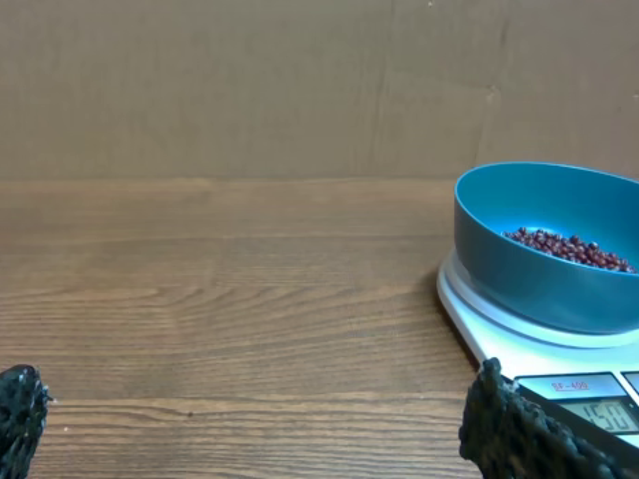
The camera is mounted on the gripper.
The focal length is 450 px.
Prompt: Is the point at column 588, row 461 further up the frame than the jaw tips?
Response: No.

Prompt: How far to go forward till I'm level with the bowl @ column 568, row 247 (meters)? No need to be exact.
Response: Approx. 0.26 m.

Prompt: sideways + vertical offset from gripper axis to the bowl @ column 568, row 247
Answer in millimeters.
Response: You'd move 256 mm right and 100 mm down.

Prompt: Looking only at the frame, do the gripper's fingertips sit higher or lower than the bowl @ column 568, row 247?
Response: In the frame, the gripper's fingertips appear lower than the bowl @ column 568, row 247.

